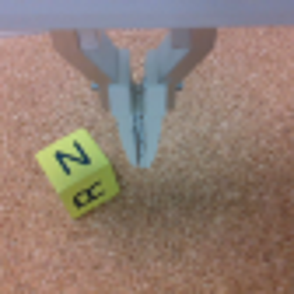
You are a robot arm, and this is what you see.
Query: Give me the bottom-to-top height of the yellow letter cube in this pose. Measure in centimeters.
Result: 3.6
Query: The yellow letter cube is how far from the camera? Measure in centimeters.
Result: 20.8
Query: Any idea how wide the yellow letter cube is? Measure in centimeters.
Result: 3.3
